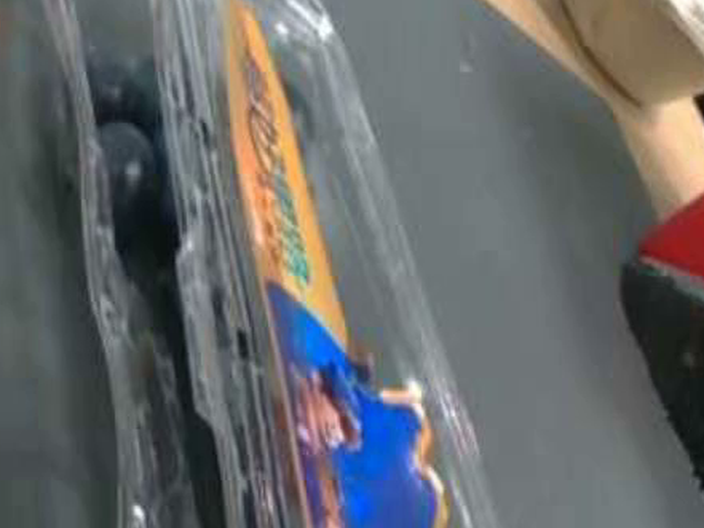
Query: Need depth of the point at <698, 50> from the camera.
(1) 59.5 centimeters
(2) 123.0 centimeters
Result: 1
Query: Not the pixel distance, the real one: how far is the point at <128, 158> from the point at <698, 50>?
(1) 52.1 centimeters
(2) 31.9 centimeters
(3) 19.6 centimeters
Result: 1
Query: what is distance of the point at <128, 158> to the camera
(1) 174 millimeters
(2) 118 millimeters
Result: 1
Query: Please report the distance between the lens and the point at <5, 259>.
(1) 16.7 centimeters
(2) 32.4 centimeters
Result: 1
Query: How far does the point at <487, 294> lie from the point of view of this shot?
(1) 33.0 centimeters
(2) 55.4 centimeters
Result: 1
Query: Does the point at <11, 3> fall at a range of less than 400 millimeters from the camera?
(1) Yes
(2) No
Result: 1
